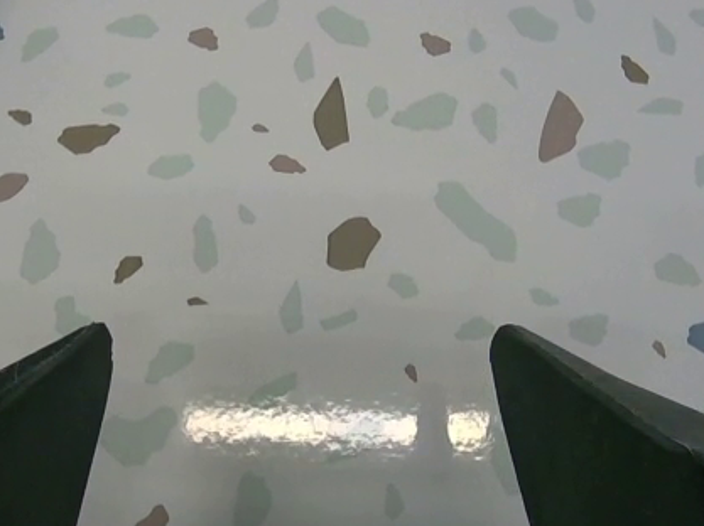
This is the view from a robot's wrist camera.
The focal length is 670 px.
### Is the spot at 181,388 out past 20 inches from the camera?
no

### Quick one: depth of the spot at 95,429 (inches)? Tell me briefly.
I'd estimate 5.3 inches.

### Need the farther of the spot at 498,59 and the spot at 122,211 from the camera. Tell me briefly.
The spot at 498,59 is the more distant one.

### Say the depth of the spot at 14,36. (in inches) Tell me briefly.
Approximately 8.6 inches.

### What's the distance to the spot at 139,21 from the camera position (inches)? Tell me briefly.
Roughly 8.8 inches.

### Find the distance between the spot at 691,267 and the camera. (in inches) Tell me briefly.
Estimated at 8.1 inches.

